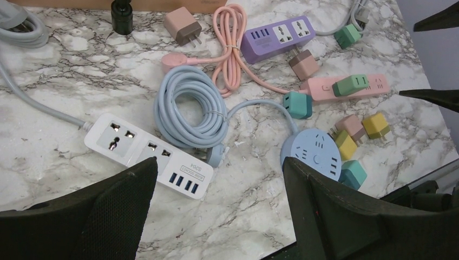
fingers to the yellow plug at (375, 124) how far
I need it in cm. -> 44.5 centimeters
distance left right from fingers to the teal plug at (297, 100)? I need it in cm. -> right 12.4 centimeters
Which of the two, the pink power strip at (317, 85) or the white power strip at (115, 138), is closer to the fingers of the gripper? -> the white power strip
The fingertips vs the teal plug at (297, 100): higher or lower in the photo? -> lower
